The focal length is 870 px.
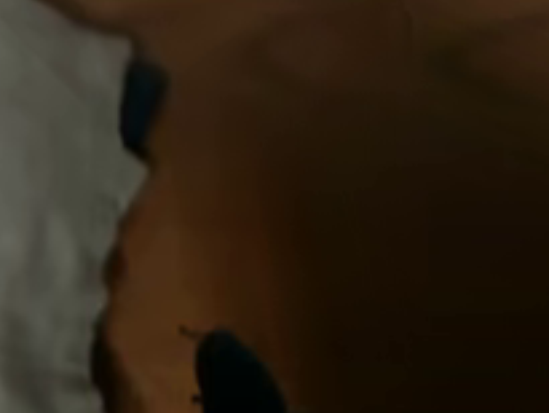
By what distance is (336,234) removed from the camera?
46.2cm

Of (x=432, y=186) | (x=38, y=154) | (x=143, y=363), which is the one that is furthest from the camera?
(x=432, y=186)

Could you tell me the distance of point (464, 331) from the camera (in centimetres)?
44.7

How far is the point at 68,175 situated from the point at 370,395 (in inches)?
7.13

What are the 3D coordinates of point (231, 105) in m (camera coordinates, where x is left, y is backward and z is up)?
(0.024, -0.484, 0.056)

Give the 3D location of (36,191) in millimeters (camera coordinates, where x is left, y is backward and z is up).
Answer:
(106, -386, 7)

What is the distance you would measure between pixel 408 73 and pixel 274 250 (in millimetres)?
131

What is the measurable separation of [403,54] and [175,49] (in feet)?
0.430

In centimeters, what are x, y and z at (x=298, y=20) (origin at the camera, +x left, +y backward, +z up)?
(-1.4, -50.5, 10.9)

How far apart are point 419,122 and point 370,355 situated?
133 millimetres

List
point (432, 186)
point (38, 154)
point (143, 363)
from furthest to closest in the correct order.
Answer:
point (432, 186) > point (143, 363) > point (38, 154)

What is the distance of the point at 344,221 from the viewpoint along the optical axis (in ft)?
1.524

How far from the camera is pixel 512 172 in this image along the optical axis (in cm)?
47.7

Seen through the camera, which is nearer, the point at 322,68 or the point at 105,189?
the point at 105,189

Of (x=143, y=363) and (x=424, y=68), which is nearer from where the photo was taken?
(x=143, y=363)

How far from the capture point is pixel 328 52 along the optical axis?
49.9 centimetres

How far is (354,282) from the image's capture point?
1.488 feet

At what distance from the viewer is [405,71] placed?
0.496 m

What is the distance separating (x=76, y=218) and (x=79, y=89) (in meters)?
0.068

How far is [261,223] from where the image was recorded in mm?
462

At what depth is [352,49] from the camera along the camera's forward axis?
0.500 metres

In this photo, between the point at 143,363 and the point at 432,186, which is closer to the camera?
the point at 143,363

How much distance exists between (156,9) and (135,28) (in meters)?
0.017
